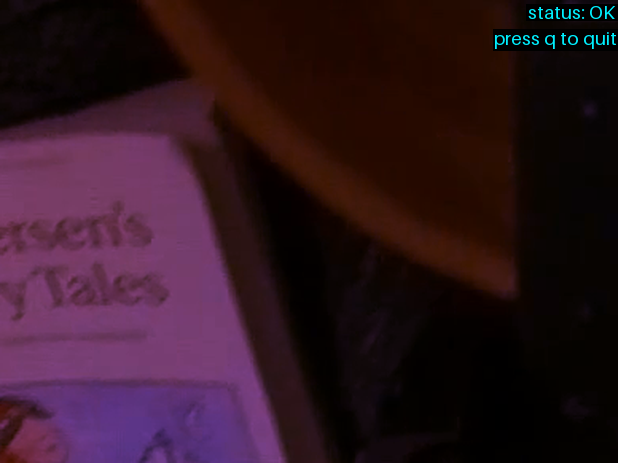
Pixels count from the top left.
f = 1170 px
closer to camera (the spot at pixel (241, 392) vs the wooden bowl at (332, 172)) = the wooden bowl at (332, 172)
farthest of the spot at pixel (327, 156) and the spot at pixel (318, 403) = the spot at pixel (318, 403)
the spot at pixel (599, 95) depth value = 127 mm
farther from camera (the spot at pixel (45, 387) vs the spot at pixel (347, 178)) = the spot at pixel (45, 387)
